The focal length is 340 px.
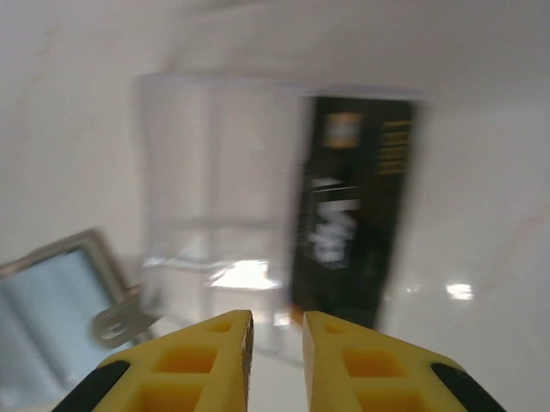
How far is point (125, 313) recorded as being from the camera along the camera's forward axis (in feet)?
0.63

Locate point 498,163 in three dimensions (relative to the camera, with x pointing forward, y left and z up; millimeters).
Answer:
(147, -99, 19)

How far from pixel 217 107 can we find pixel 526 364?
0.20 m

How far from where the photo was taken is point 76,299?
0.21 meters

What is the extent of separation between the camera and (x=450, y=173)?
0.502ft

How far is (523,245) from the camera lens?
155mm

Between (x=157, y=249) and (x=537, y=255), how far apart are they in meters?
0.20

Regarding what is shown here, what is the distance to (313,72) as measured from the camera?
15.4 centimetres

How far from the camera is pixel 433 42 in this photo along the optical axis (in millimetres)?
140

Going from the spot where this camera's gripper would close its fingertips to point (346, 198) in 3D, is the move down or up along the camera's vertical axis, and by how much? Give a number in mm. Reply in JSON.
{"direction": "up", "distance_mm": 36}

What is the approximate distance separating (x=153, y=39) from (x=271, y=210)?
103mm

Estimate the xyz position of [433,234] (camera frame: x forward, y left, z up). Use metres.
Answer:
(0.162, -0.077, -0.014)

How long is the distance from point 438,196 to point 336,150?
0.07m

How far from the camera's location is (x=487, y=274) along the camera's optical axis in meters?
0.16

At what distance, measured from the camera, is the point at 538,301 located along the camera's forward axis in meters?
0.16

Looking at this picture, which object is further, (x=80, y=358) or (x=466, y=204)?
(x=80, y=358)

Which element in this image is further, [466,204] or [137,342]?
[137,342]

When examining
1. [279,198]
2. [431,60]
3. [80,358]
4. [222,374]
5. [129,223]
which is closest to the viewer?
[222,374]

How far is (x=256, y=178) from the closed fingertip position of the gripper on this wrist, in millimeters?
93

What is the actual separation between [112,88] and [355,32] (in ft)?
0.41

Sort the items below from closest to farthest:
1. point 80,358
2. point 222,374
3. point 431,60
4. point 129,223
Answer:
point 222,374 < point 431,60 < point 129,223 < point 80,358

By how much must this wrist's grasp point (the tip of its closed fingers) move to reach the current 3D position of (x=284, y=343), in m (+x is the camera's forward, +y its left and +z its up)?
(0.104, -0.005, -0.047)

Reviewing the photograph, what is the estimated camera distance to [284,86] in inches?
6.22

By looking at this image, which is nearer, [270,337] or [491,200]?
[491,200]

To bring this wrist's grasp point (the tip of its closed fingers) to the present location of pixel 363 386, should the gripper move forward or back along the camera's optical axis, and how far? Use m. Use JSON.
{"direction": "back", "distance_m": 0.036}

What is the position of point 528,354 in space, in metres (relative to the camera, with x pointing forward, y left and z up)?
(0.168, -0.129, -0.075)

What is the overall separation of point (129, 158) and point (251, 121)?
0.240 ft
